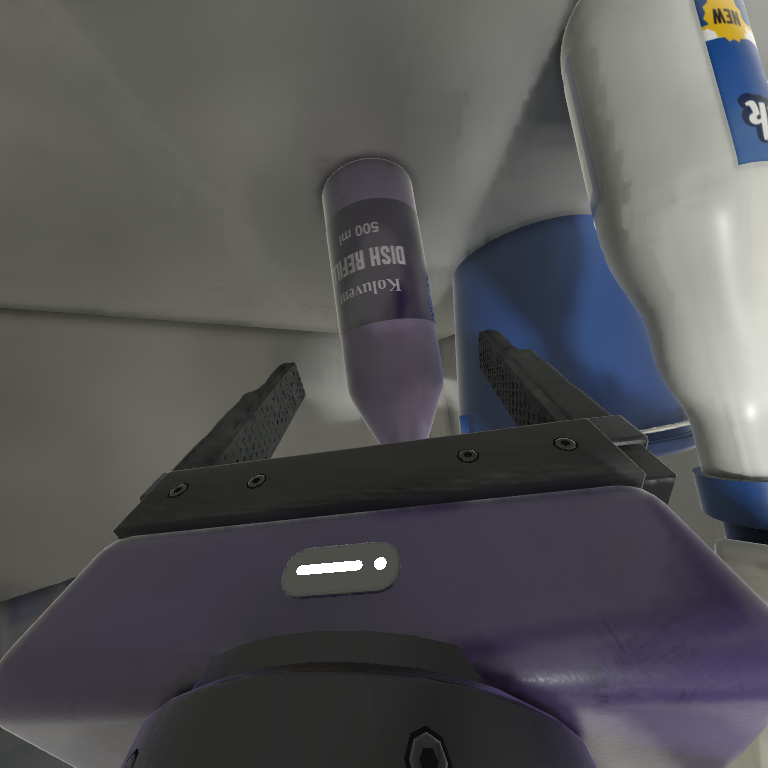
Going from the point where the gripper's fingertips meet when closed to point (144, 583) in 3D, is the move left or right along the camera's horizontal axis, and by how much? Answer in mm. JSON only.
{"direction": "left", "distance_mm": 44}

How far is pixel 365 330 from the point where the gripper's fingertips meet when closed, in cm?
2.5

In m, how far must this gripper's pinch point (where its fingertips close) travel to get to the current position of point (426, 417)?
0.041

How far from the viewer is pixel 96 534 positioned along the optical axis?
32.3 cm

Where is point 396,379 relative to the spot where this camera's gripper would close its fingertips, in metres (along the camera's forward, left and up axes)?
(-0.011, -0.005, -0.009)

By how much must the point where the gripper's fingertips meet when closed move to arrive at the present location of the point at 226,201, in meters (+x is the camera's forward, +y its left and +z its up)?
(0.025, 0.112, 0.116)

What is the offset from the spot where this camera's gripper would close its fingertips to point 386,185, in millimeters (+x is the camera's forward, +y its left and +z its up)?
(3, 0, 113)

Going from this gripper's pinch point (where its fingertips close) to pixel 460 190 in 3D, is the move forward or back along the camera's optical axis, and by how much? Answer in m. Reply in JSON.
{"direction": "forward", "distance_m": 0.047}

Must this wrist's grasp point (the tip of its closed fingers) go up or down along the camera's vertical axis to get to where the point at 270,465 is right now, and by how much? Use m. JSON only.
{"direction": "down", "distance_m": 0.032}

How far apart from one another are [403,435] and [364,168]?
0.168 m

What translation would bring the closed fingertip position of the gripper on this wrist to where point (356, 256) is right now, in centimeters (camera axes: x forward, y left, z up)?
(-0.1, 1.9, 6.7)

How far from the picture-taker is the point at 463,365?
0.344 meters

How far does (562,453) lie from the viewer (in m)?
0.063

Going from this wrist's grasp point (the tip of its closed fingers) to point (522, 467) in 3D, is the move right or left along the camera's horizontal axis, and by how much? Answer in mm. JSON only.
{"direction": "right", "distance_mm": 26}

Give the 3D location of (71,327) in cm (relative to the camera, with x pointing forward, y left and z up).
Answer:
(33.7, 35.0, 6.3)

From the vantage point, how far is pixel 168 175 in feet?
0.602

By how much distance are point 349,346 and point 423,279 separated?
64 mm

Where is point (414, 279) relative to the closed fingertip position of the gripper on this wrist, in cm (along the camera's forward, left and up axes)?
(0.1, -1.7, 5.3)

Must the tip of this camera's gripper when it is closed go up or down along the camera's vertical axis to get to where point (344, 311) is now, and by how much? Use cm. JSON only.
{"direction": "up", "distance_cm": 3.4}

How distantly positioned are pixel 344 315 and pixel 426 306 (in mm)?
52
